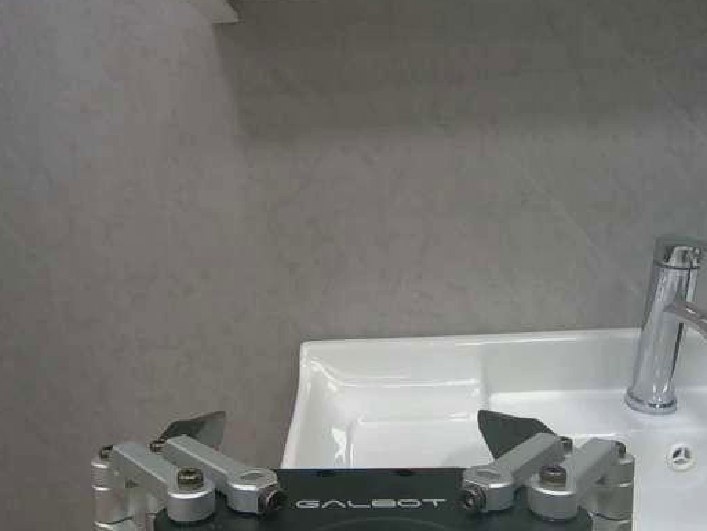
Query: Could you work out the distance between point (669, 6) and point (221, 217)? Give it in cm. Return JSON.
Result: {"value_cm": 52.2}
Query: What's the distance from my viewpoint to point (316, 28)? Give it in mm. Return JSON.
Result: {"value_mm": 585}
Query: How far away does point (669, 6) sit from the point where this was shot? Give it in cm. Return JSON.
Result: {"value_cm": 58.7}
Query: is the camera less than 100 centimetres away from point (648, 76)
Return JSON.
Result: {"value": true}
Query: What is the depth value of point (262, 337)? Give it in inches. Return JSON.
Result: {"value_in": 26.1}
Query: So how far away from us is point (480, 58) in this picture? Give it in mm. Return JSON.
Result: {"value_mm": 595}
